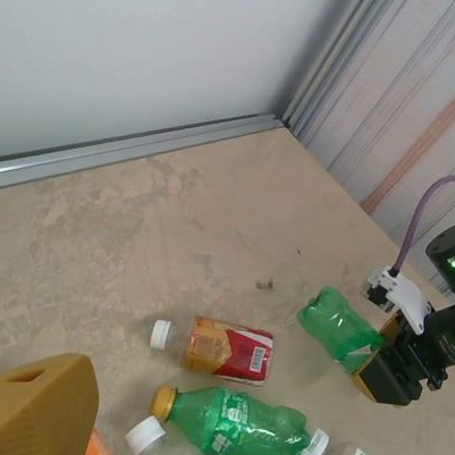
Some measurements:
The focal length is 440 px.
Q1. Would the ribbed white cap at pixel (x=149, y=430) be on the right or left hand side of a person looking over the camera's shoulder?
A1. left

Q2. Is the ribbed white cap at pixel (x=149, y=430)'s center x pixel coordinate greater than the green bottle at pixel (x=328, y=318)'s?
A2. no

